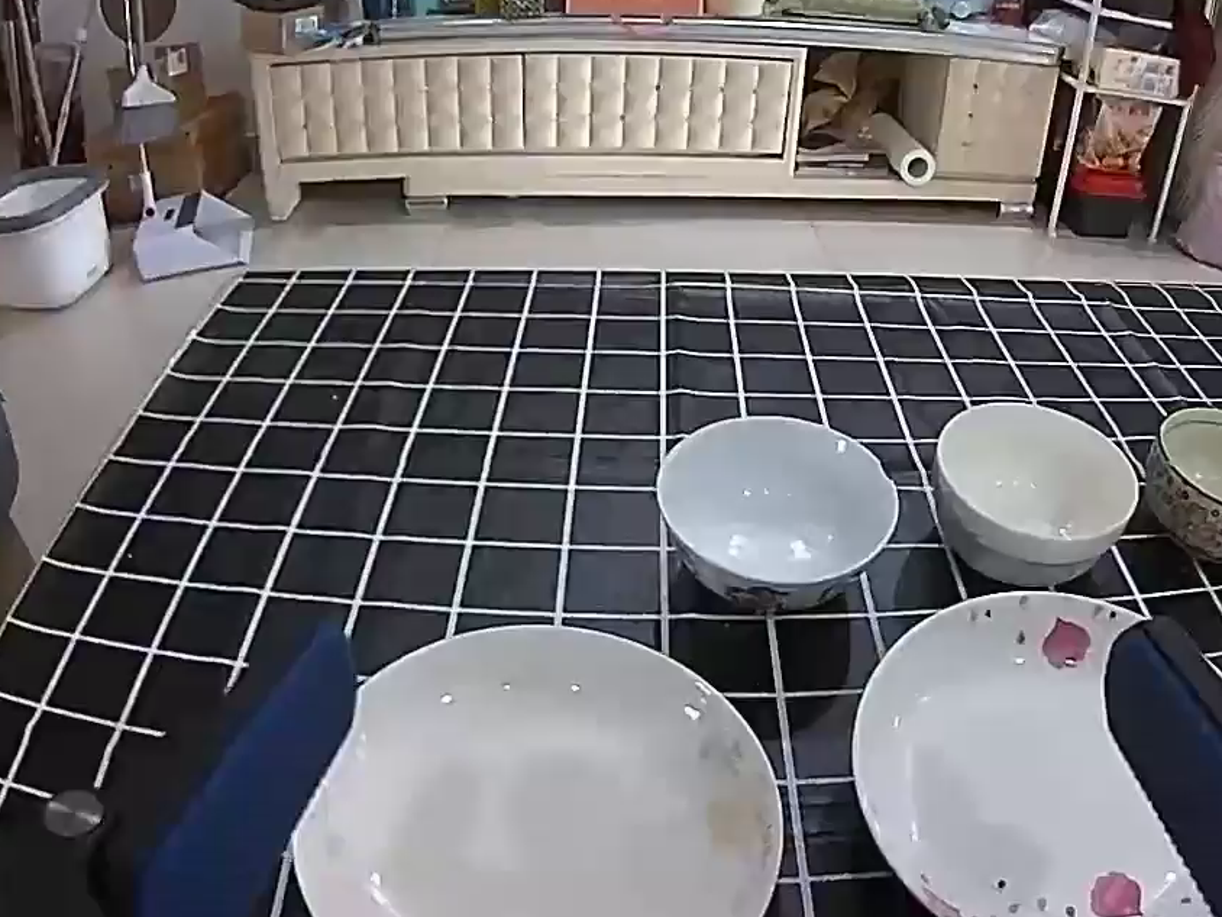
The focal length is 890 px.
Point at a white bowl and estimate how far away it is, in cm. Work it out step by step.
Location: (772, 509)
Endpoints: (709, 426), (842, 583)
Size in the image = √((842 - 709)² + (583 - 426)²) = 206 px
Actual size ≈ 9.8 cm
Distance from the camera = focal length · actual size / size in the image = 890 · 9.8 / 206 = 42.3 cm
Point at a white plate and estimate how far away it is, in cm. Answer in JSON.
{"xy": [539, 835], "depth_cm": 28.1}
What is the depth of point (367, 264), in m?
1.51
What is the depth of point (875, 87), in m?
1.96
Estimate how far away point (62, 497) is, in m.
0.94
